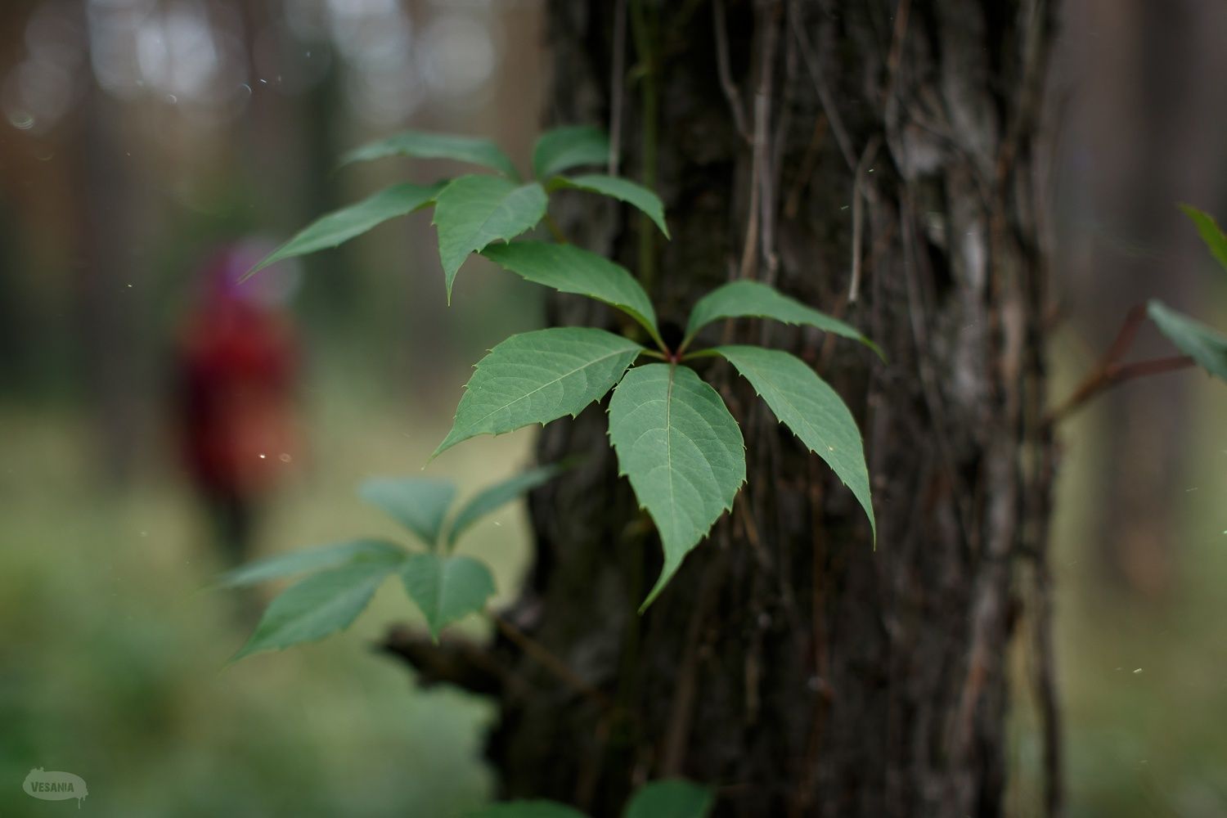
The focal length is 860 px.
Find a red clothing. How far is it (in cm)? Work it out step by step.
Location: (238, 397)
Endpoints: (233, 298), (238, 496)
Size in the image = sqrt((238 - 233)^2 + (496 - 298)^2) = 198 px
True size: about 70.0 cm
Distance from the camera = focal length * true size / size in the image = 860 * 70.0 / 198 = 304.0 cm
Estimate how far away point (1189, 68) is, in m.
3.18
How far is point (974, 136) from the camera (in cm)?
93.6
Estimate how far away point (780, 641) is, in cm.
91.1
